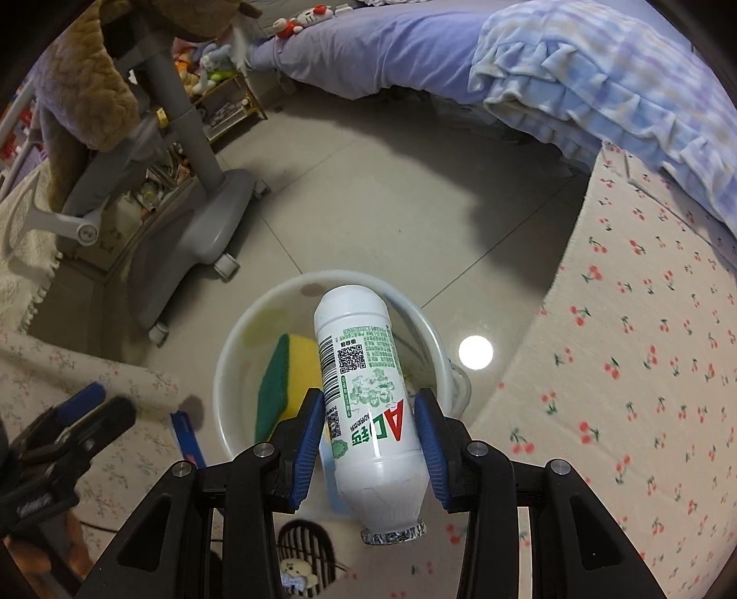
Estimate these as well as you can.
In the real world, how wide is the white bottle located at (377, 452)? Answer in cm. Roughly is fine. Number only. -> 3
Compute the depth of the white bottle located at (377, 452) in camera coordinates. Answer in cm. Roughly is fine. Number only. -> 10
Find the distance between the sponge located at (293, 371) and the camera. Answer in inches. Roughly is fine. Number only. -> 7
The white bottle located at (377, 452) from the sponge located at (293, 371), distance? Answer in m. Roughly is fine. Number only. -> 0.09
